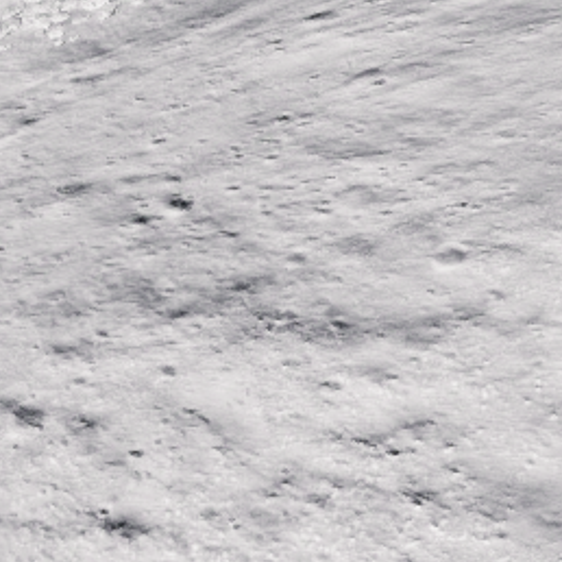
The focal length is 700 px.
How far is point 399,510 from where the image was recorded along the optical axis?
9556 millimetres

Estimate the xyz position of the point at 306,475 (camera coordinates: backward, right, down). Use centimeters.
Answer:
(-1020, 21, 248)

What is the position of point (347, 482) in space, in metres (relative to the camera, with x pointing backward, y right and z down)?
(-10.00, 0.73, 2.47)

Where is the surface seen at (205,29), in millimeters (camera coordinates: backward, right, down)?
(-26420, -2921, -10001)

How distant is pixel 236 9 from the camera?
89.0 feet

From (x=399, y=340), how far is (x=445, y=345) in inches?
25.8

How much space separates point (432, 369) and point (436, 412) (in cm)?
75

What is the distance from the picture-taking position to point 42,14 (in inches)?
1335

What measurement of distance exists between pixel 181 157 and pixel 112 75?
393 inches

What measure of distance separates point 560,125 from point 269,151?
20.0 ft

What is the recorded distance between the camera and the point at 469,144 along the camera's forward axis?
1457 cm

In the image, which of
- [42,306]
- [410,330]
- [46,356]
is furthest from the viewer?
[42,306]

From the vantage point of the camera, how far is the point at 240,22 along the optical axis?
83.5 ft

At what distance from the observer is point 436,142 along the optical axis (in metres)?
15.0

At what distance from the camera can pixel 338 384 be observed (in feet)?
36.7

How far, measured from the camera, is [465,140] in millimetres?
14725

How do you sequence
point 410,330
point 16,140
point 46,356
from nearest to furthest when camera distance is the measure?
point 410,330
point 46,356
point 16,140

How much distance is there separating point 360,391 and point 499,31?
10.7m

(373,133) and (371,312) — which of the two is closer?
(371,312)

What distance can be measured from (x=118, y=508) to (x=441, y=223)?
7196 millimetres

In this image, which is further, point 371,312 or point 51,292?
point 51,292

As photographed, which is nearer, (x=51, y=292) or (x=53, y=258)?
(x=51, y=292)

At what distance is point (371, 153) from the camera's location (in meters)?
15.4
